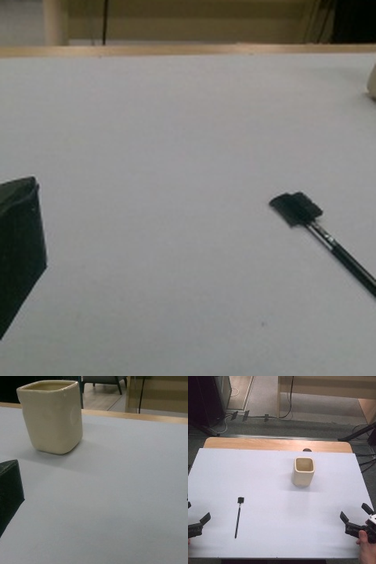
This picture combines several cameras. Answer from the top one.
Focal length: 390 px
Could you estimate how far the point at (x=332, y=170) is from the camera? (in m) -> 0.29 m
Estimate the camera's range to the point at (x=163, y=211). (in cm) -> 23 cm
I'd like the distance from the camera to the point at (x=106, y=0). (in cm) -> 147 cm
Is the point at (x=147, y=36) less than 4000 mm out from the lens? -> yes
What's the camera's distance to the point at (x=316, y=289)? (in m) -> 0.20 m
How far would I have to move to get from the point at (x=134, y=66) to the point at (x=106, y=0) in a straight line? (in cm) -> 124 cm
